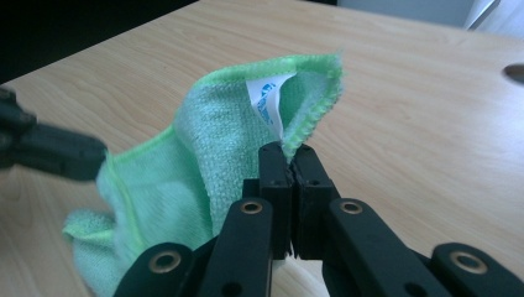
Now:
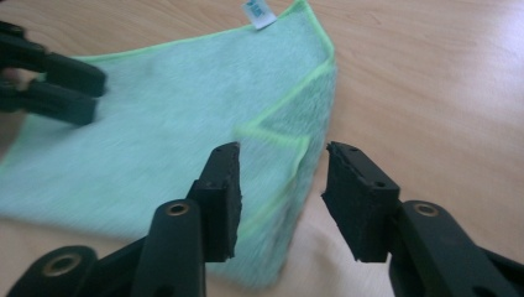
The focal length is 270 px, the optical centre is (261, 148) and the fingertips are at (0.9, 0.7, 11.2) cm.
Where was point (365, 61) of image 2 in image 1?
[394, 158]
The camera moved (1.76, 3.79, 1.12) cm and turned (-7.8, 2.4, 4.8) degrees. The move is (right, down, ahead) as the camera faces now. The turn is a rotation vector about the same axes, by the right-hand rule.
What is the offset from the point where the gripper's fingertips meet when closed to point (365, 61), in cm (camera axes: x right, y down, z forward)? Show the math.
Match in image 1: (394, 158)
Lens distortion: small
Without the rotation = (394, 158) rotated by (7.8, -2.4, -4.8) degrees = (380, 111)
Parallax in y = 111 - 61 = 50 px
Pixels from centre = 111 - 148 = -37 px
Depth = (focal length × move down - pixels from centre × move ahead) / parallax = (270 × 3.79 - (-37) × 1.12) / 50 = (1023.3 - (-41.44)) / 50 = 1064.74 / 50 = 21.3 cm
Right of the camera = (x - centre x) × depth / focal length = (365 - 261) × 21.3 / 270 = 8.2 cm
Down from the camera = (y - centre y) × depth / focal length = (61 - 148) × 21.3 / 270 = -6.9 cm
From the fingertips = (right, down, depth) - fingertips = (8.2, -6.9, 21.3) - (0.9, 0.7, 11.2) = (7.3, -7.6, 10.1) cm
Between the fingers? no
